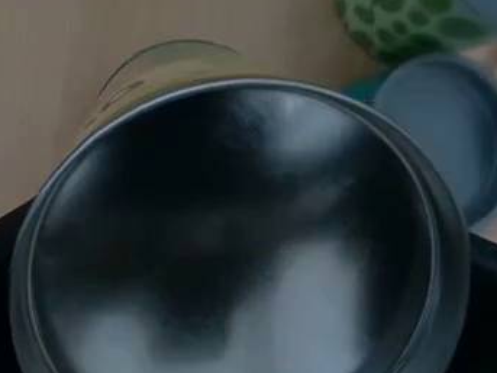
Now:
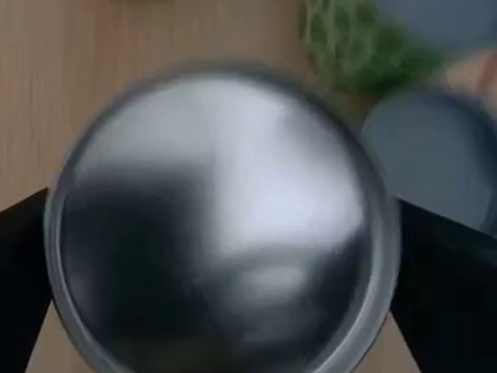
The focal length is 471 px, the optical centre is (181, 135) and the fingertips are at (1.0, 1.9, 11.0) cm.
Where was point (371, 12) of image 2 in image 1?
out of view
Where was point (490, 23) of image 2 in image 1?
out of view
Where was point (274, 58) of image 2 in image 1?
[304, 2]
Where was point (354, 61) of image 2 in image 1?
[389, 16]
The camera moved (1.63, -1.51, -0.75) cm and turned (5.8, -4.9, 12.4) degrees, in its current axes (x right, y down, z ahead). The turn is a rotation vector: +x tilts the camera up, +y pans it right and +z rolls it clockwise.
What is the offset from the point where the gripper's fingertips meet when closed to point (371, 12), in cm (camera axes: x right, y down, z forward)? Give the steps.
Match in image 1: out of view, so can't triangulate
Depth: about 15.2 cm
Right of the camera = (x - centre x) * depth / focal length = (371 - 181) * 15.2 / 471 = 6.1 cm
Down from the camera = (y - centre y) * depth / focal length = (12 - 135) * 15.2 / 471 = -4.0 cm
From the fingertips = (right, down, depth) - fingertips = (6.1, -4.0, 15.2) - (1.0, 1.9, 11.0) = (5.1, -5.9, 4.2) cm
Would the fingertips close on that exact spot? no
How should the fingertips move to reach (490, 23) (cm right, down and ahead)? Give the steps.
Match in image 1: out of view, so can't triangulate
Depth: about 15.3 cm
Right of the camera: about 10.2 cm
Down from the camera: about -3.7 cm
From the fingertips = (right, down, depth) - fingertips = (10.2, -3.7, 15.3) - (1.0, 1.9, 11.0) = (9.2, -5.6, 4.3) cm
Would the fingertips close on that exact spot? no
